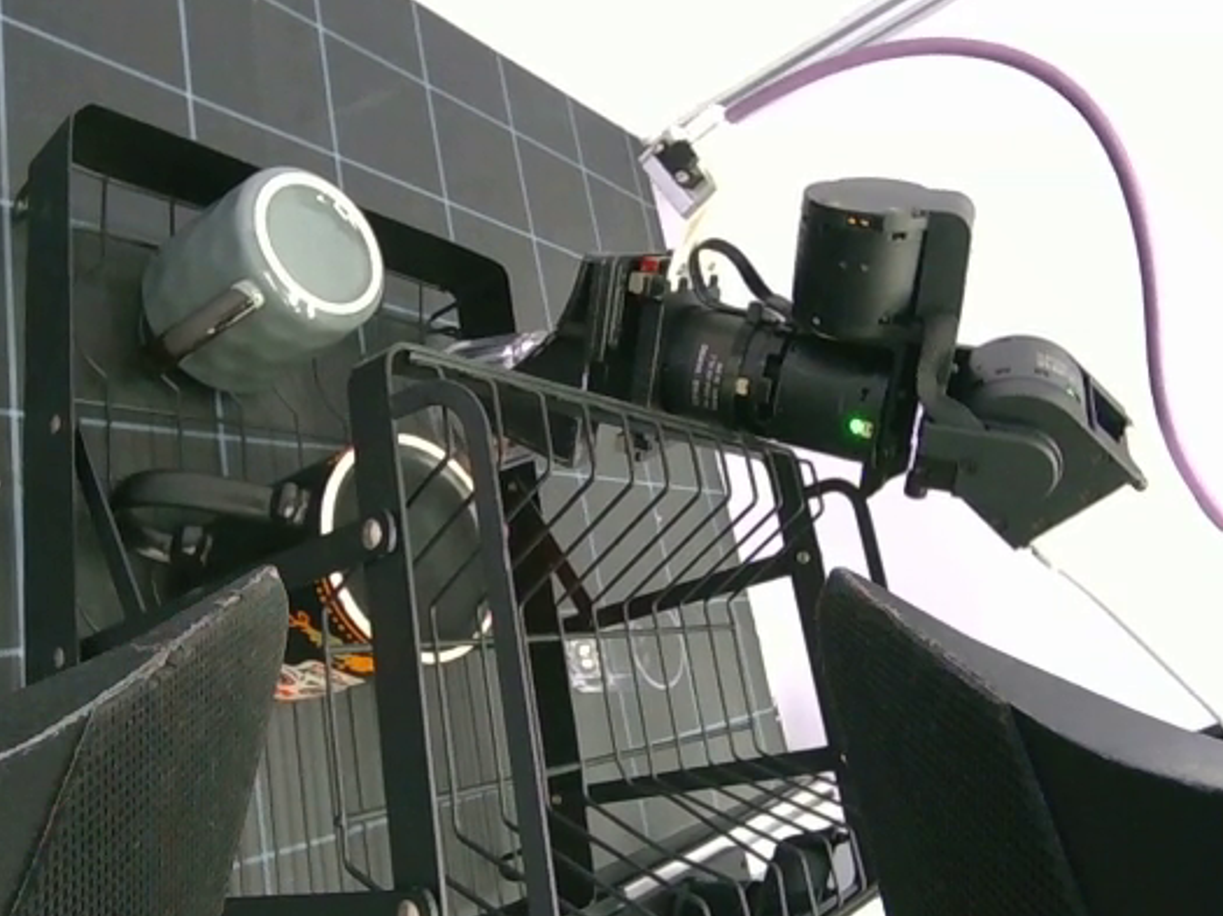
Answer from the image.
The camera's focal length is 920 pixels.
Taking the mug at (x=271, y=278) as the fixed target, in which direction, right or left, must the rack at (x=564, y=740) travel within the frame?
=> Left
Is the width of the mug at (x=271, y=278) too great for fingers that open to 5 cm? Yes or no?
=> Yes
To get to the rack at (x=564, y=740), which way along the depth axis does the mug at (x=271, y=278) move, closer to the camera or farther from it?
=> Farther
